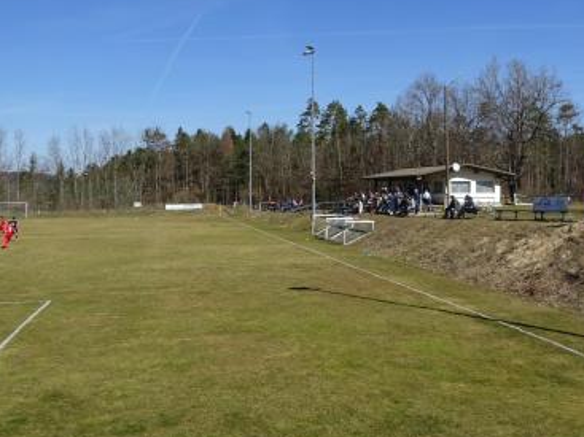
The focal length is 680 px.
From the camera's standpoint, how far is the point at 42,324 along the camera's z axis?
15.9 meters

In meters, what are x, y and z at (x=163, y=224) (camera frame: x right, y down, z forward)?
(-13.04, 0.64, 70.31)

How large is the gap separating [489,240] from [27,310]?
17765 mm

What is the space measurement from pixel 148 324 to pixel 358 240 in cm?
2515

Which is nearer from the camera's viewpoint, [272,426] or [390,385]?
[272,426]

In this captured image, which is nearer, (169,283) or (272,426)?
(272,426)

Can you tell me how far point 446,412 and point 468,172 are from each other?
2089 inches

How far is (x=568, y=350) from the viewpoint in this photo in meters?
12.7

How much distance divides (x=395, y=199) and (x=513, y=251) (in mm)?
22547

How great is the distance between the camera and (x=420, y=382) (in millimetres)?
10606

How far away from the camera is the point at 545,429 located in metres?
8.35

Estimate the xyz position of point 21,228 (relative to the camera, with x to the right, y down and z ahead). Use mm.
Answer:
(-25274, 882, 65714)

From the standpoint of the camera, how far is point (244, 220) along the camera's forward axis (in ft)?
259

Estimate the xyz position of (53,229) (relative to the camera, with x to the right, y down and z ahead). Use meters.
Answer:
(-20.99, 0.97, 61.67)

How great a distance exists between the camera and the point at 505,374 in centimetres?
1101

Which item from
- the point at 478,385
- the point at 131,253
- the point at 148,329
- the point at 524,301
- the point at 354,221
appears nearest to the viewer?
the point at 478,385

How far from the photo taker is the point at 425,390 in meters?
10.2

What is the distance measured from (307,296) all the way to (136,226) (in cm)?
5026

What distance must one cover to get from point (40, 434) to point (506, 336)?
30.6 feet

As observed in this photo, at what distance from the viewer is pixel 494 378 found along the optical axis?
35.1 feet

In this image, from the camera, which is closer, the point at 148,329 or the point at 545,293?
the point at 148,329

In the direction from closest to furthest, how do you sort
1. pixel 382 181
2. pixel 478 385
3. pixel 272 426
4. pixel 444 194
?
1. pixel 272 426
2. pixel 478 385
3. pixel 444 194
4. pixel 382 181

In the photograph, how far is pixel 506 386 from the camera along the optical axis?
1026 cm
